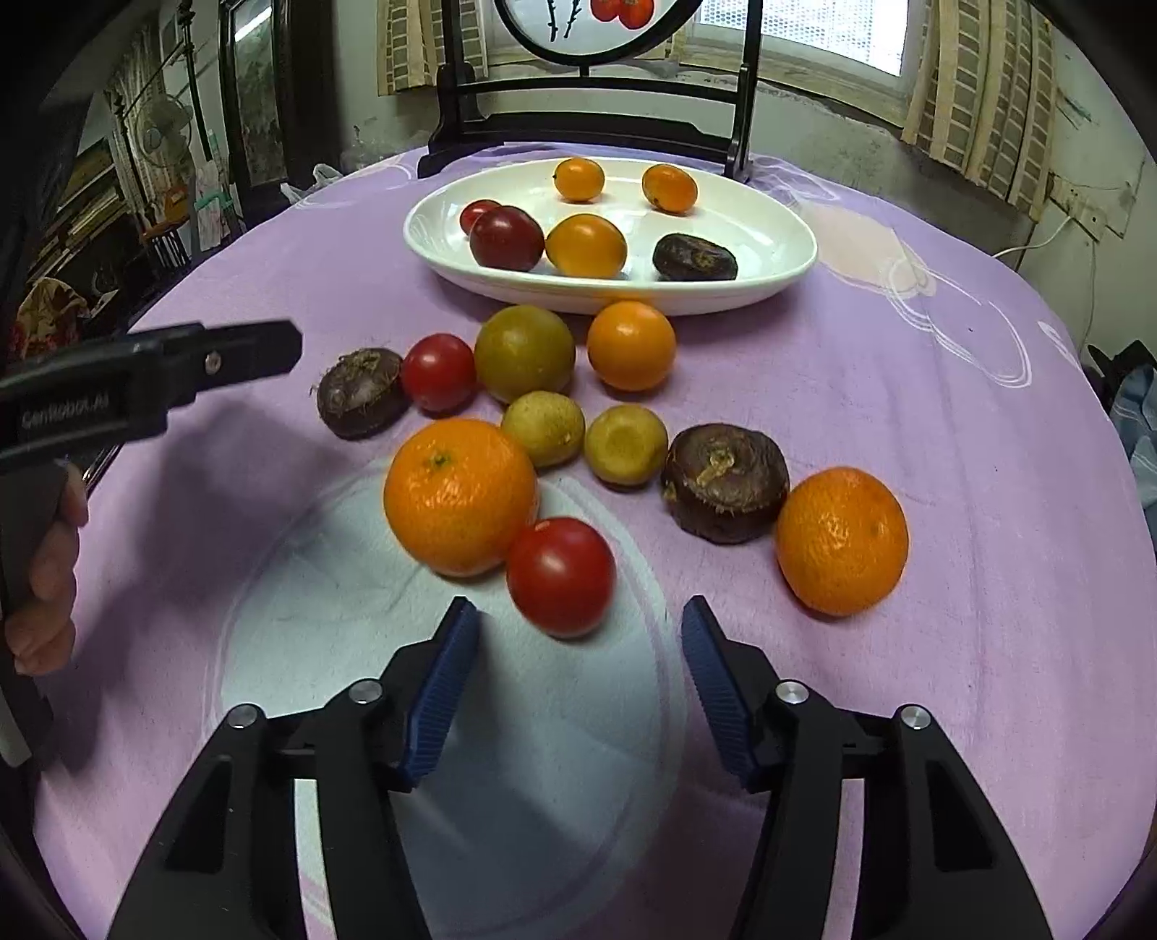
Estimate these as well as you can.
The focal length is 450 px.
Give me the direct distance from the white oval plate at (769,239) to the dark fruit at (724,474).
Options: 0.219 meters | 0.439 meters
0.219 meters

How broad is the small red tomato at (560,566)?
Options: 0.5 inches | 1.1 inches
1.1 inches

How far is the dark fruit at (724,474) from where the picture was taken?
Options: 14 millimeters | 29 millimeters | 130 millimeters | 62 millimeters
130 millimeters

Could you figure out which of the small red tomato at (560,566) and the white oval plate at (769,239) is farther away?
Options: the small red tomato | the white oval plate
the white oval plate

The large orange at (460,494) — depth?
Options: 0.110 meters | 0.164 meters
0.110 meters

